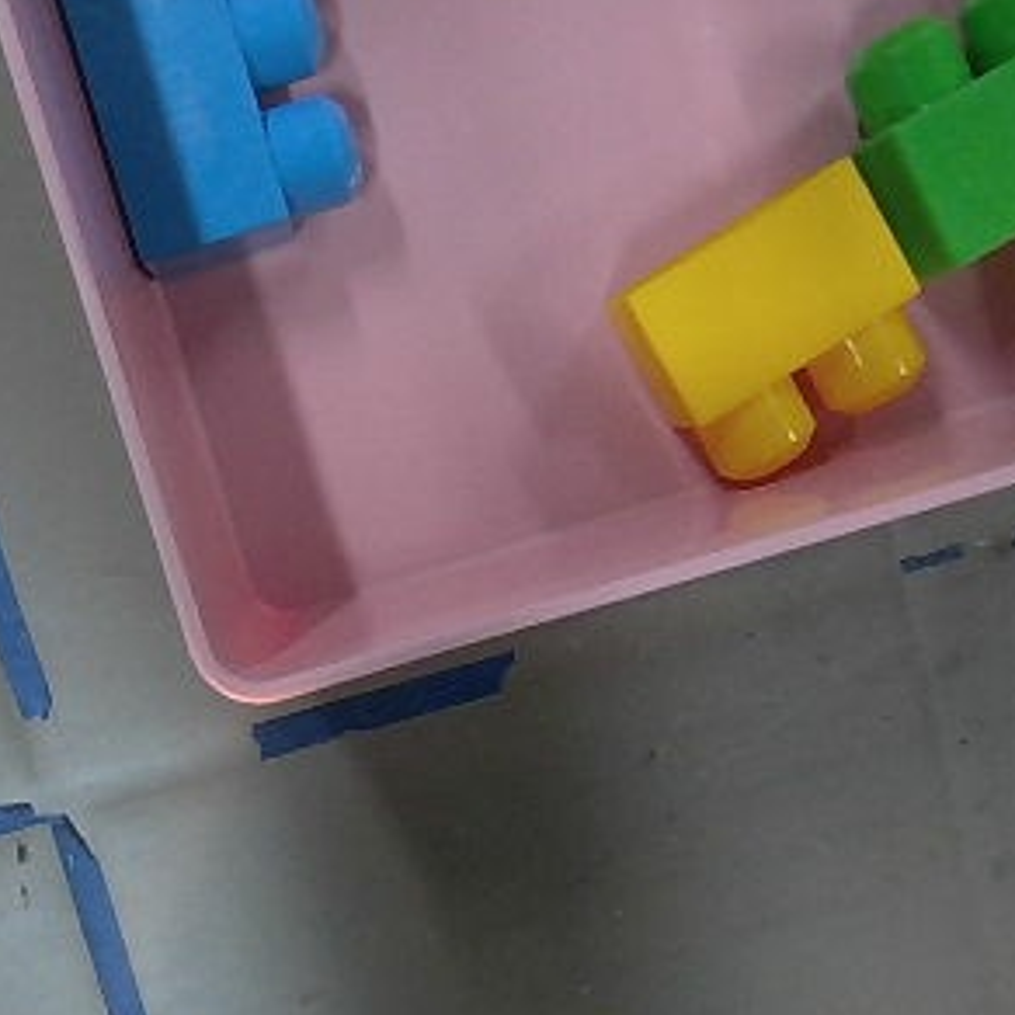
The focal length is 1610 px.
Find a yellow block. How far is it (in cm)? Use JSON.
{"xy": [797, 272], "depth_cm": 39.3}
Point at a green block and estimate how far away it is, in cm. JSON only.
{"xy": [999, 126], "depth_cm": 38.8}
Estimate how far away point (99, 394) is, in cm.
42.9
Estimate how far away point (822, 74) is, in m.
0.418
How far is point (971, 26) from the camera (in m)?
0.399
